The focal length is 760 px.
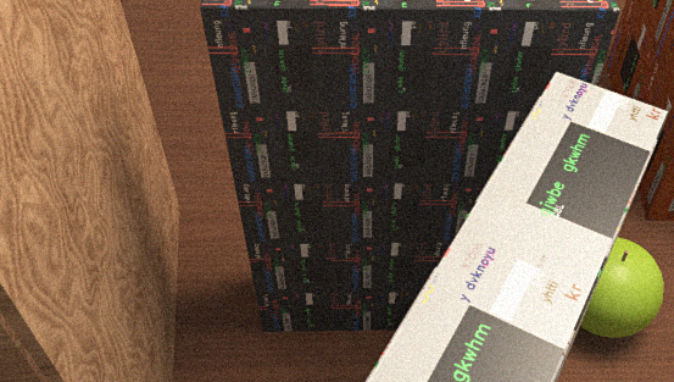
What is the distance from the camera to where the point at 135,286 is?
1.494 feet

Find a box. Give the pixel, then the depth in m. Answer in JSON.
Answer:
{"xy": [382, 103], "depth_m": 0.386}

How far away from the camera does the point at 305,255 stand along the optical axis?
489 mm

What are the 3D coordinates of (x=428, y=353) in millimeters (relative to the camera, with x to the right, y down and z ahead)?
(30, 53, 250)

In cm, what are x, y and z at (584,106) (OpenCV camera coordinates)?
(10.7, -3.7, 32.3)

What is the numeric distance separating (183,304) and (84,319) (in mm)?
234

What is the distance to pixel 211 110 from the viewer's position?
2.346 ft

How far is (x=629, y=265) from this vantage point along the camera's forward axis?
1.677ft

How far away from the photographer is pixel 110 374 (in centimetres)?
38.3

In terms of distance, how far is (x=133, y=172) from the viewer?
477mm

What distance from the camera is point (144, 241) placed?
49.0 centimetres

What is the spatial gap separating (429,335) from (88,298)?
0.18m

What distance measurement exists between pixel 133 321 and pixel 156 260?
87mm

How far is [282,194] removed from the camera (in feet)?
1.45
